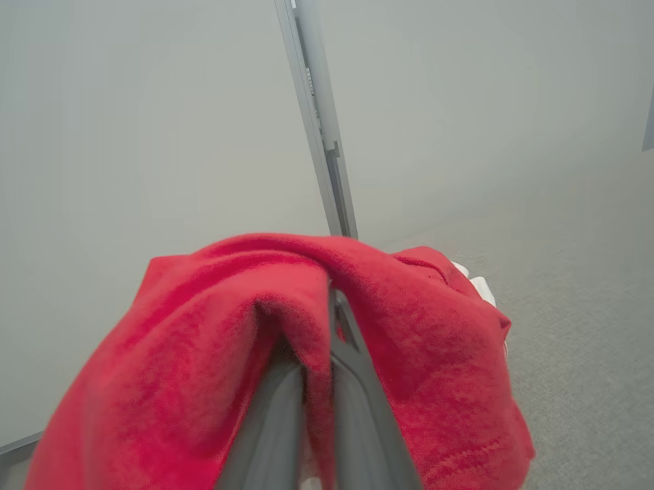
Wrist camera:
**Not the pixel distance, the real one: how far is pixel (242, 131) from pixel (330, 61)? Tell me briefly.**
226 mm or so.

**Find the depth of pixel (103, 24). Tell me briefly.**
Looks like 523 mm.

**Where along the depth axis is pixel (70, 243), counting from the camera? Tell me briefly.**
About 618 mm from the camera.

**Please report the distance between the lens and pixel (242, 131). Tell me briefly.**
Depth: 663 mm.

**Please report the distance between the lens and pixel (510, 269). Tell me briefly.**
About 390 mm from the camera.

